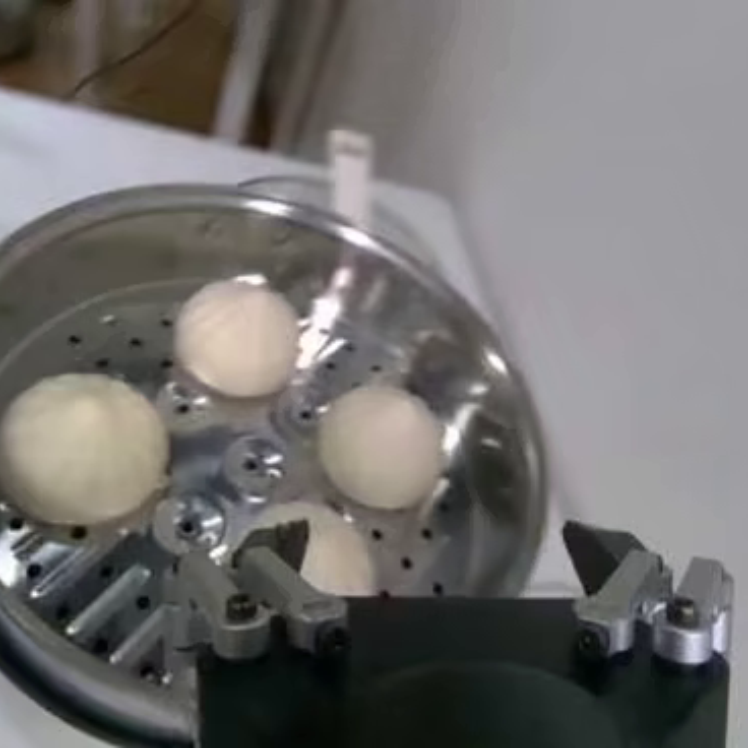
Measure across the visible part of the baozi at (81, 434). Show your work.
Actual size ≈ 7.0 cm
Endpoints: (81, 375), (81, 525)
Size in the image = 525 - 375 = 150 px
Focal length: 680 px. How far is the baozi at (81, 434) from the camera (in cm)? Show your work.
Depth = focal length * actual size / size in the image = 680 * 7.0 / 150 = 31.7 cm
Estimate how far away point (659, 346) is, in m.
0.558
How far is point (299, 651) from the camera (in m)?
0.143
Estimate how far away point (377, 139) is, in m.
1.242
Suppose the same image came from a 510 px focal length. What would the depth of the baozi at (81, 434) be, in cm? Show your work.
Depth = focal length * actual size / size in the image = 510 * 7.0 / 150 = 23.8 cm
